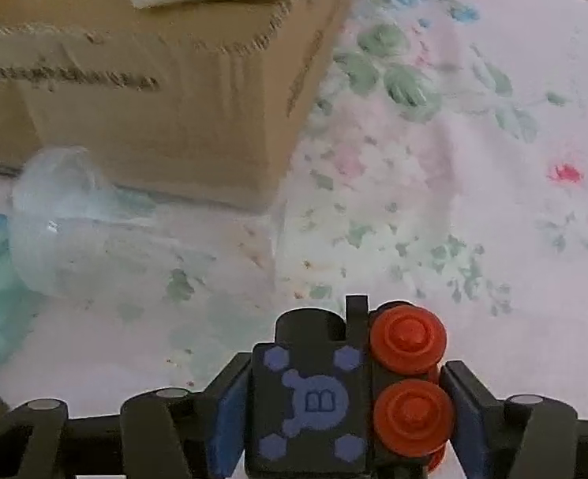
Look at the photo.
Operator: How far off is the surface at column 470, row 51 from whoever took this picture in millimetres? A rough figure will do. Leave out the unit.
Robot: 306
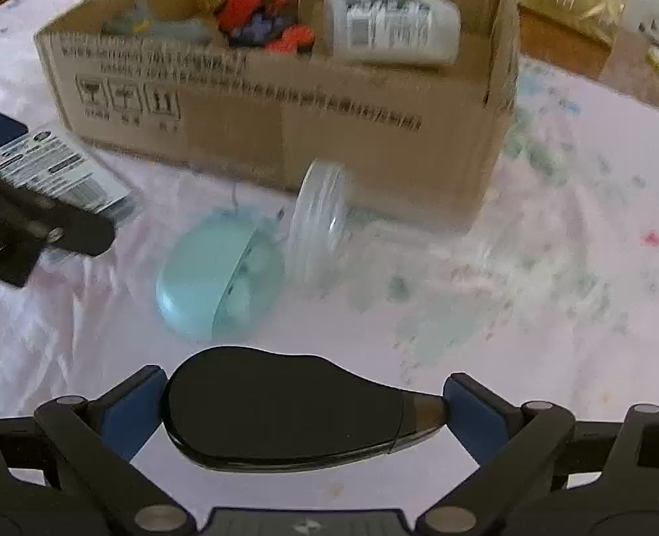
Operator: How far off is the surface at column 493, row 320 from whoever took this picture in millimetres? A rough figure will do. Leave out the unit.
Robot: 219
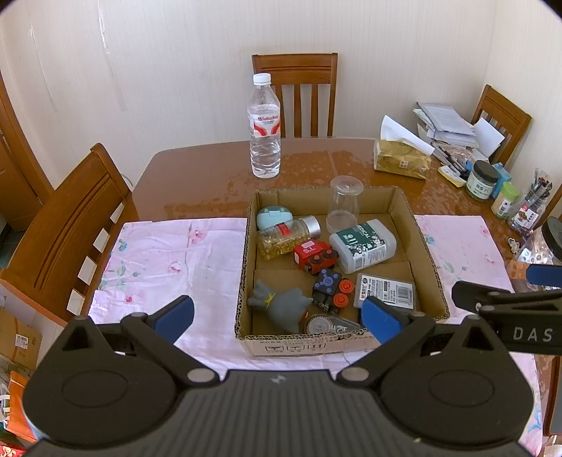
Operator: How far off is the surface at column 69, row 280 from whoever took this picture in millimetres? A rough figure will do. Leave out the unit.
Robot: 407
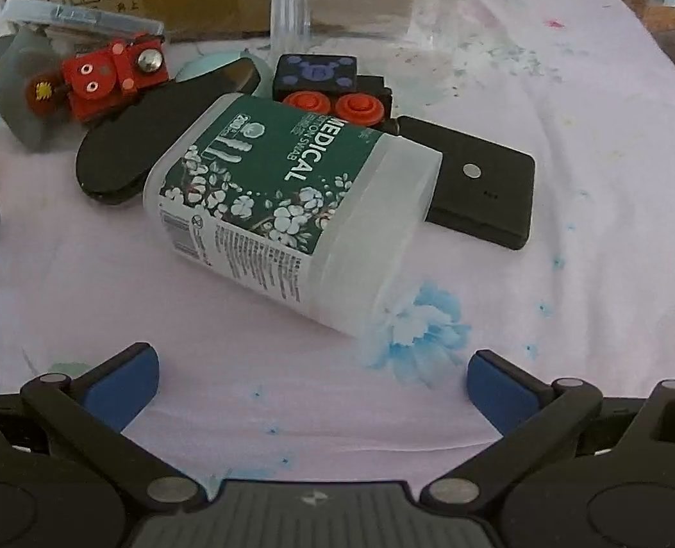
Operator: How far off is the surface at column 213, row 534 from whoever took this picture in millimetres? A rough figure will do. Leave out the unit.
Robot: 49
